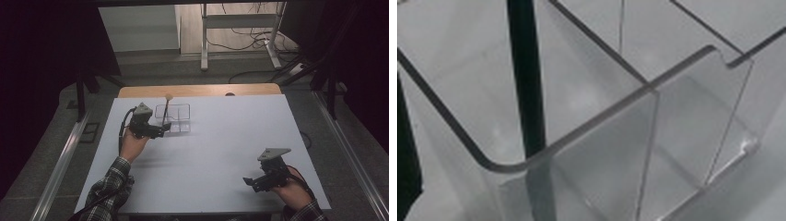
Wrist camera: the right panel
In terms of depth, which comes first from the camera: the spot at pixel [773, 152] or the spot at pixel [411, 75]? spot at pixel [411, 75]
In terms of depth, which comes first from the camera: the spot at pixel [458, 107] or the spot at pixel [710, 210]? spot at pixel [458, 107]
In terms of depth, which comes first from the camera: the spot at pixel [764, 10] or the spot at pixel [580, 57]? spot at pixel [580, 57]
Depth of the spot at pixel [699, 161] from the viewer? Use centimeters. Round it. Leave out the unit. 17
dist the spot at pixel [773, 152] to the spot at pixel [699, 161]? Use centimeters. Round it. Leave out the unit. 7
